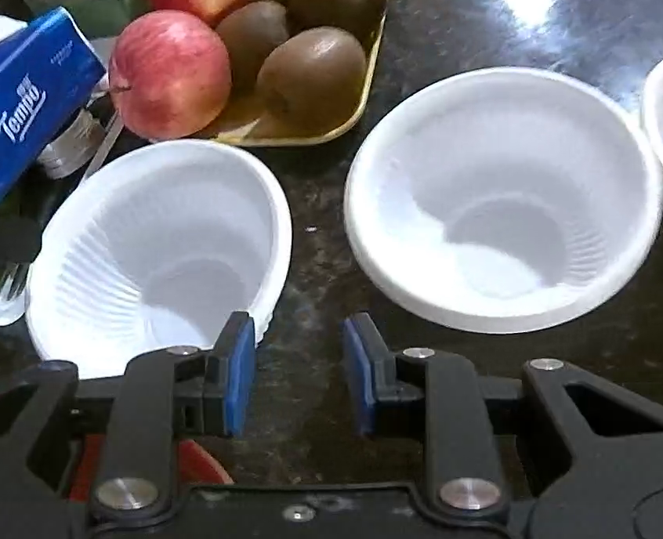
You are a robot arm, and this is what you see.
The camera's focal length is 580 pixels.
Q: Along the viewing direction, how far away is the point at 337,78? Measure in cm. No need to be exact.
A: 32
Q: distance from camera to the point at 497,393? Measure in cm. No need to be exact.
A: 9
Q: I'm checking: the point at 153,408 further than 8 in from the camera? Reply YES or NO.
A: NO.
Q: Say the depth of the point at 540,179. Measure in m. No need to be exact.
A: 0.28
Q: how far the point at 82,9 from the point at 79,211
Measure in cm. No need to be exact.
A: 25
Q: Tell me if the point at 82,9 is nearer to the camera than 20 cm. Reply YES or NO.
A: NO.
